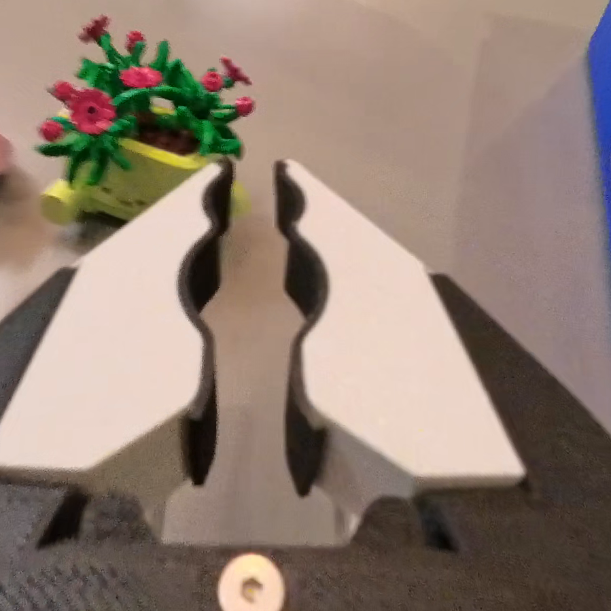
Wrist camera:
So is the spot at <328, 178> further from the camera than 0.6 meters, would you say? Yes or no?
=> No.
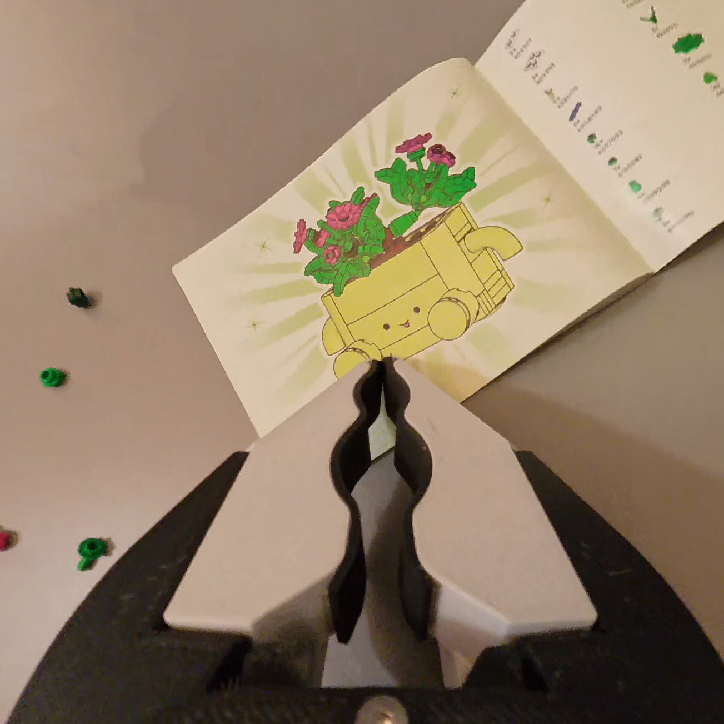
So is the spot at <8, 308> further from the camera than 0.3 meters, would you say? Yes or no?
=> No.
